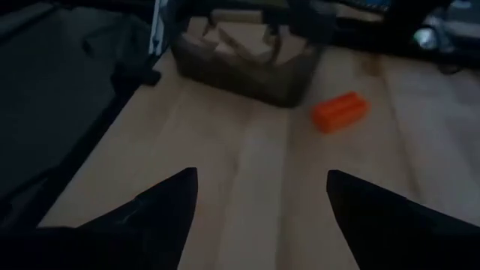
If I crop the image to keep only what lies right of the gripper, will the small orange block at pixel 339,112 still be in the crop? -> yes
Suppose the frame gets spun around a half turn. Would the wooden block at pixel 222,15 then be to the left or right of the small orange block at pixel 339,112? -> right
